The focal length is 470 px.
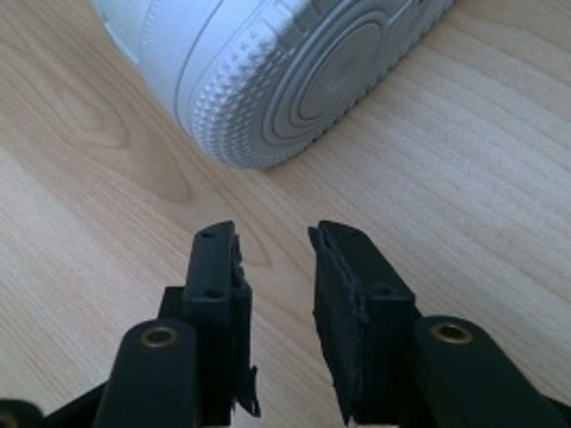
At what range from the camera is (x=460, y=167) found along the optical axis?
17.4 centimetres

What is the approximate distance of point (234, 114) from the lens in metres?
0.12

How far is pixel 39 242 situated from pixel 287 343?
0.11 m

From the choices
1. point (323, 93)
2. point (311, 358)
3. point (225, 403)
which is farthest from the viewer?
point (311, 358)

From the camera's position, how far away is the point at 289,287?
0.17 meters

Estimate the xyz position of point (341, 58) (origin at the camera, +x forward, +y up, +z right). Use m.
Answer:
(0.130, 0.042, 0.015)

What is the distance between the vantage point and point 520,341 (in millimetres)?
162

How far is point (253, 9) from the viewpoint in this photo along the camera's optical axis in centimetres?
10.5

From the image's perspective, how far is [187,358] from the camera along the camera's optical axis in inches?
2.46

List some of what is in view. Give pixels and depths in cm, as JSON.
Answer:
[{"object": "ribbed sole", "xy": [287, 67], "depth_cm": 11.5}]

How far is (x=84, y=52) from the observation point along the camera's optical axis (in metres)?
0.20

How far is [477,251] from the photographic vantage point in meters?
0.17

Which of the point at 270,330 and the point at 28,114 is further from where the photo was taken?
the point at 28,114

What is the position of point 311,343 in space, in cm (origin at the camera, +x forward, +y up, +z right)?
(16.6, -4.6, 0.9)

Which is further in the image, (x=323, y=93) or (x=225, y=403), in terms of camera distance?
(x=323, y=93)

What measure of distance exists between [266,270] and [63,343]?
8.4 centimetres

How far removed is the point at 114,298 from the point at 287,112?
0.10 meters

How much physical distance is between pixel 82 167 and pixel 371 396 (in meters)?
0.15
